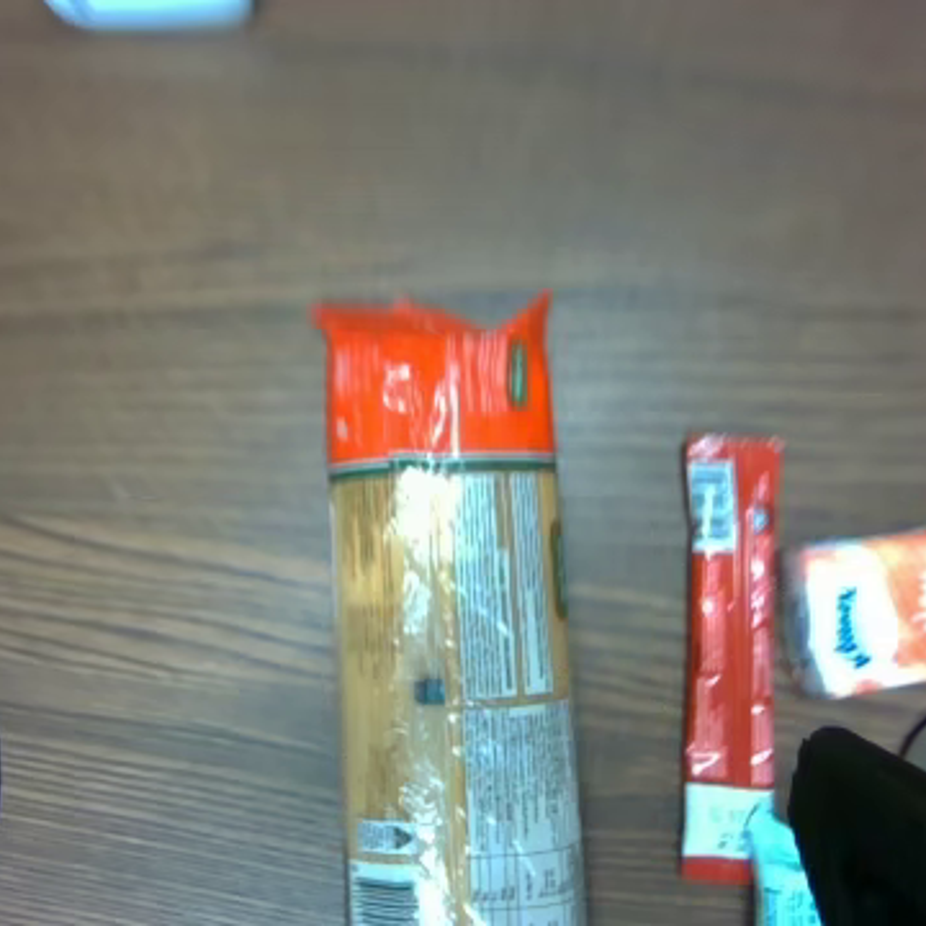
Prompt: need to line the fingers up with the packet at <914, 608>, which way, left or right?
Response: Right.

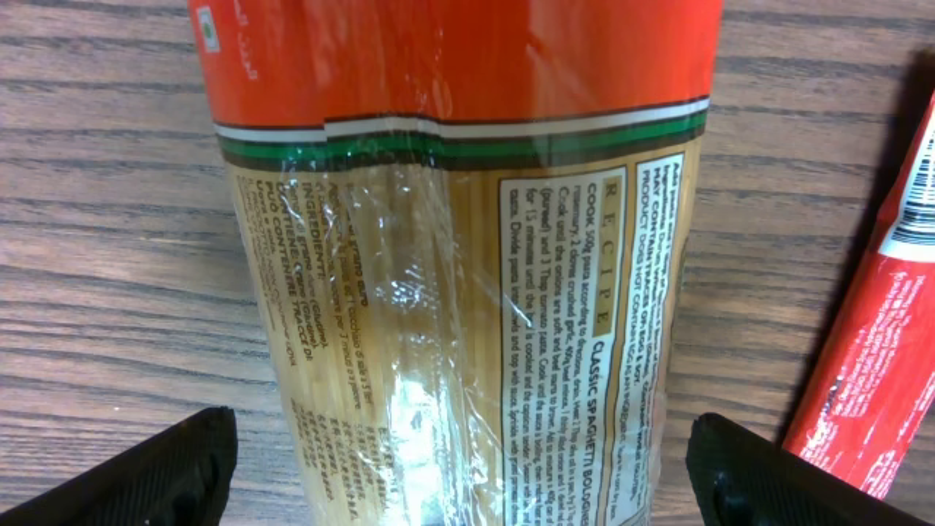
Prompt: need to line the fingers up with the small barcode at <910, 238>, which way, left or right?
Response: Right.

